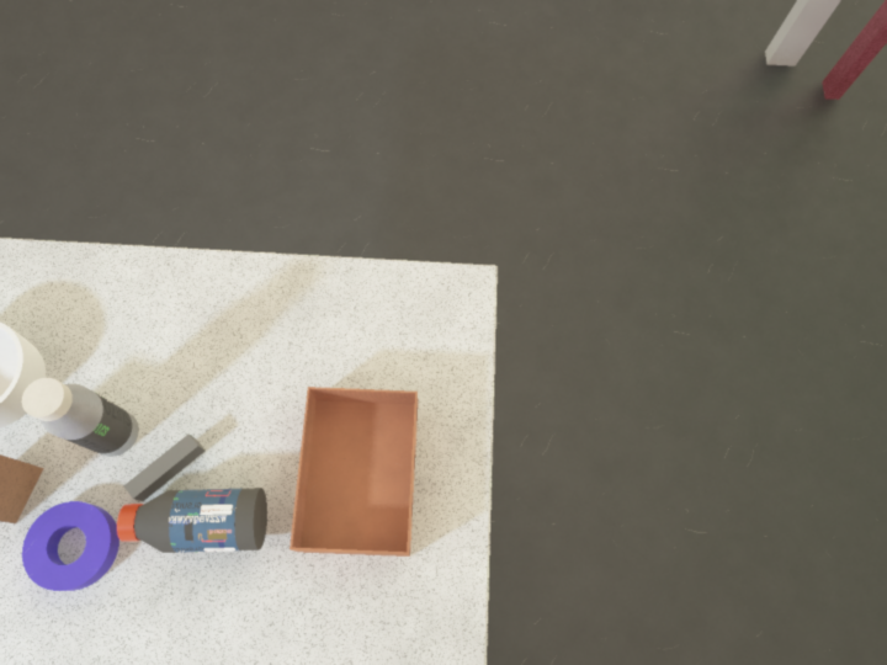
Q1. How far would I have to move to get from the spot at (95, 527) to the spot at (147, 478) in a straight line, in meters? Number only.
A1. 0.056

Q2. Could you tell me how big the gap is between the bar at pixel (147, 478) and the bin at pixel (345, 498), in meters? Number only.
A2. 0.093

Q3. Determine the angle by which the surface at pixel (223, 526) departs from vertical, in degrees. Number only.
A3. 72

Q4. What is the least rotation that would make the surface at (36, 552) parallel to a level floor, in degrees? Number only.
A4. 0

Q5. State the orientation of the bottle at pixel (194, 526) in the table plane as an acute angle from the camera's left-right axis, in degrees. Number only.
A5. 2

